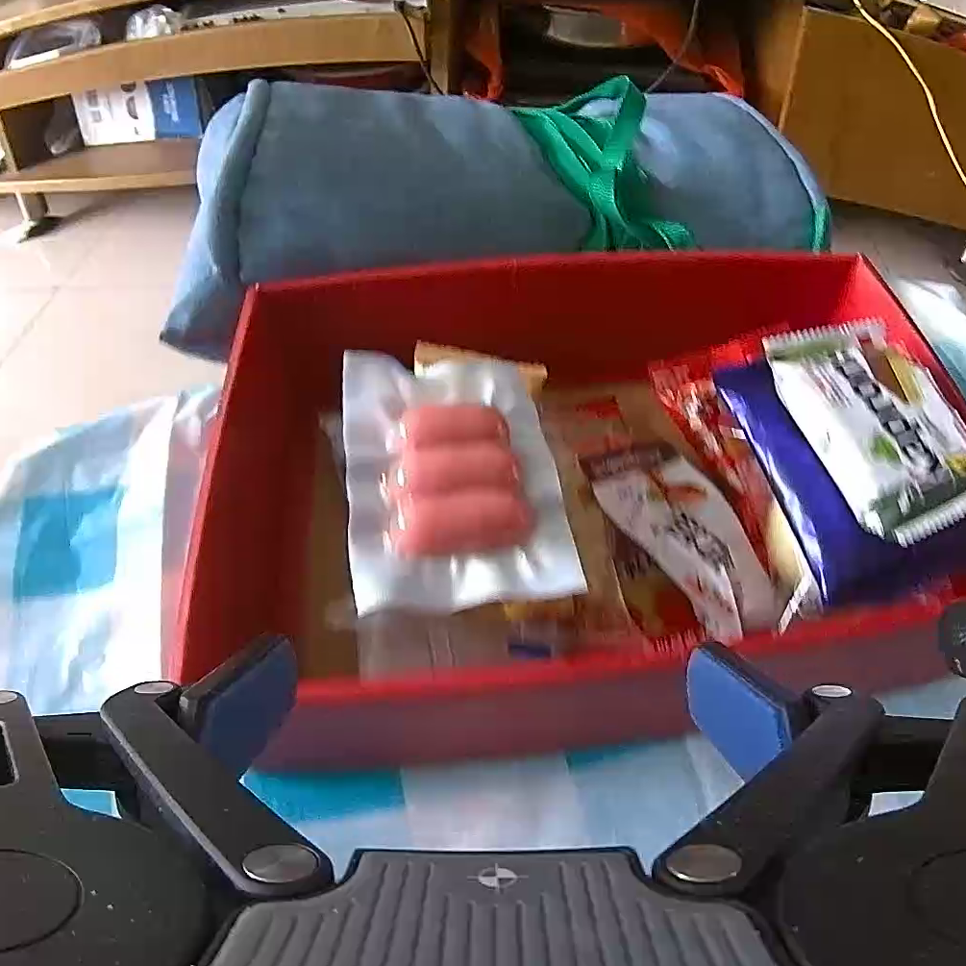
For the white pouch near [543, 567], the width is 67mm.
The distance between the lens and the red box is 308mm.
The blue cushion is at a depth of 300mm.
